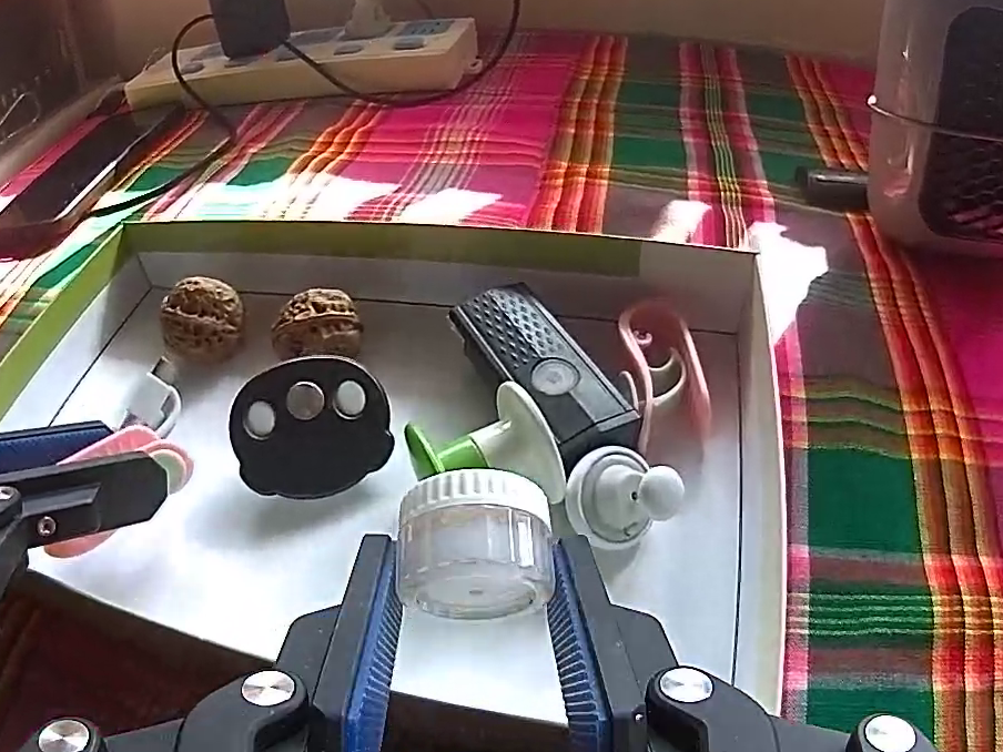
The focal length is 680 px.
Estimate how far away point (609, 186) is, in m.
0.289
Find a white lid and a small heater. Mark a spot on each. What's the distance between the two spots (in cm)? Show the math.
White lid: at (462, 485), depth ~ 11.2 cm
Small heater: at (992, 89), depth ~ 17.9 cm
Difference across the image ~ 23.4 cm
Depth difference = 17.9 - 11.2 = 6.7 cm
Total distance = sqrt(difference across the image**2 + depth difference**2) = sqrt(23.4**2 + 6.7**2) = 24.3 cm
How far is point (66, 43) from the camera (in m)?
0.495
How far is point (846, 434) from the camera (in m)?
0.188
